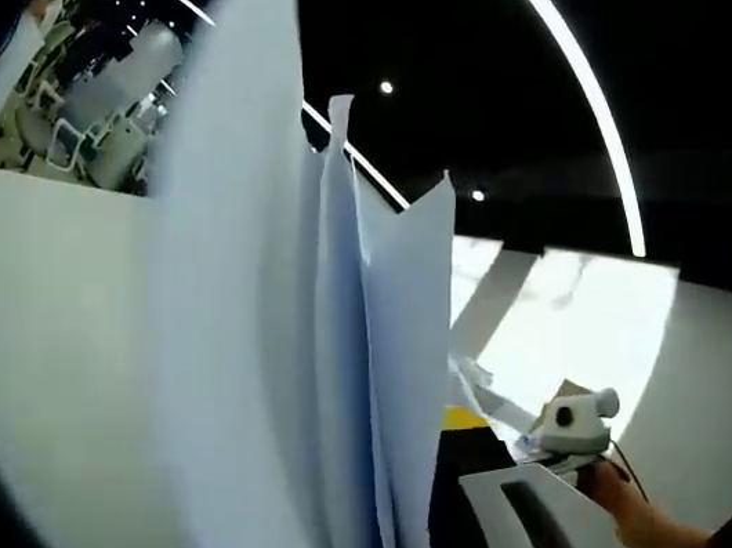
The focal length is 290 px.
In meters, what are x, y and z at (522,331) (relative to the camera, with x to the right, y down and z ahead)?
(1.611, 0.618, 2.674)

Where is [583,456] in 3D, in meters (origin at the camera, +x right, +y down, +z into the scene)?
(0.219, 0.195, 0.194)

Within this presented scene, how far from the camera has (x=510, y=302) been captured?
3012 mm

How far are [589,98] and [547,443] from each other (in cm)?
187.6

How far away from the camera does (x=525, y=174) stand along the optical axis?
2.493 m

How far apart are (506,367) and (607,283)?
4.449ft

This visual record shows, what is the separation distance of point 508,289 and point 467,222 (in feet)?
4.319

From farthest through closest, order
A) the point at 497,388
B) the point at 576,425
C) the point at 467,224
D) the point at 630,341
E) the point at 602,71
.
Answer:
1. the point at 467,224
2. the point at 497,388
3. the point at 630,341
4. the point at 602,71
5. the point at 576,425

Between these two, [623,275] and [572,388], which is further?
[623,275]

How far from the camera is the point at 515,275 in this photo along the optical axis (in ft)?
10.414

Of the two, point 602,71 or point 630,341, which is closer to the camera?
point 602,71

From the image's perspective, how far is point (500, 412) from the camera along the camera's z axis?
91.27 inches

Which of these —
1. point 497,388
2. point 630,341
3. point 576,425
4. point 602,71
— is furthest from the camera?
point 497,388

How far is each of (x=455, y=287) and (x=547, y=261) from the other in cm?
132.9

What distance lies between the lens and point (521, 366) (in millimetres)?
2455

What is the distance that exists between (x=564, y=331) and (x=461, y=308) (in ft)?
4.649

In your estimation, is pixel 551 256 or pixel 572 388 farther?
pixel 551 256

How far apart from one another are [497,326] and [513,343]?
0.306 metres

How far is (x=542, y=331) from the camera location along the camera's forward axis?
2.494 meters

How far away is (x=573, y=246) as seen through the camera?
8.932 feet

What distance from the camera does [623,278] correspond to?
201.9 centimetres

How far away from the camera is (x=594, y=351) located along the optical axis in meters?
1.933

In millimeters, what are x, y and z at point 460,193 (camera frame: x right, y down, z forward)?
(1224, -1046, 3566)
